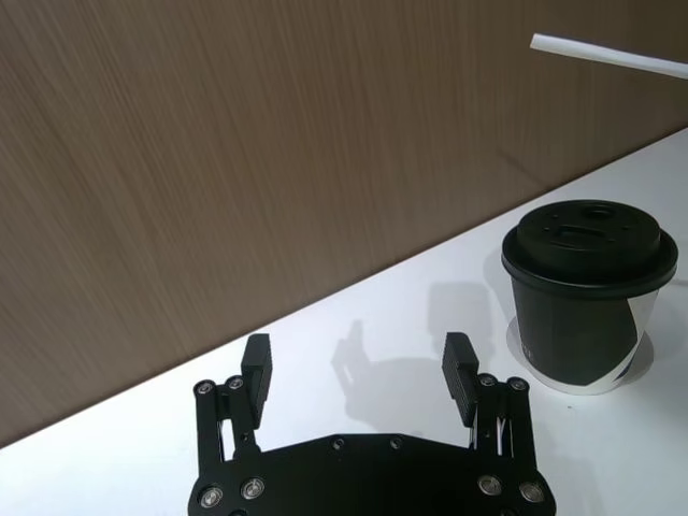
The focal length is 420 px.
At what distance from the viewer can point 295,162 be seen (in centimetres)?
36.5

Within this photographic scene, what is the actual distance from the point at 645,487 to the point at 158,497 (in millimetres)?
283

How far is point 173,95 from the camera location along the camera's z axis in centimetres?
30.4

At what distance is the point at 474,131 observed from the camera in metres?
0.44

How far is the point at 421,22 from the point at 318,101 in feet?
0.39

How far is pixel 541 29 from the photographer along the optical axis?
1.406 ft

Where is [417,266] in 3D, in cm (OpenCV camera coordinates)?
(7.8, 0.6, 44.3)

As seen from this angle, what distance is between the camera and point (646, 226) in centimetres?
23.0

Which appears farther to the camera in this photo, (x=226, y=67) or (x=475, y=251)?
(x=475, y=251)

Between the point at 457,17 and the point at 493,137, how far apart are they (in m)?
0.13

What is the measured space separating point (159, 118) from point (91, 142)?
48 millimetres

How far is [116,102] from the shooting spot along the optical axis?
0.29 meters

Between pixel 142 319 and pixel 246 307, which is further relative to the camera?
pixel 246 307

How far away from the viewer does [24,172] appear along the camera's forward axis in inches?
11.07

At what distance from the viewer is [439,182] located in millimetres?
446

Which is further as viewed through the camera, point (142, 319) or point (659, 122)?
point (659, 122)

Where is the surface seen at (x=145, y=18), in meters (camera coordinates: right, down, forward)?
(-0.132, -0.161, 0.280)

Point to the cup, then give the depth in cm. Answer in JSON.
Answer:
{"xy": [590, 296], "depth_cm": 21.6}
